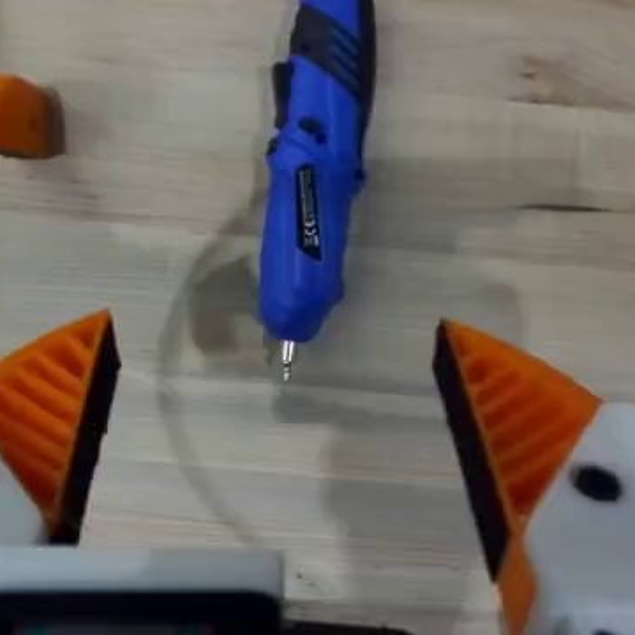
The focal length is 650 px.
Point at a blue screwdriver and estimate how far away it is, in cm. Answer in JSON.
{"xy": [323, 80], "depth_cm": 33.5}
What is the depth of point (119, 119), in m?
0.374
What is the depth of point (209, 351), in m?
0.393
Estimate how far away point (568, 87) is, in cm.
37.2
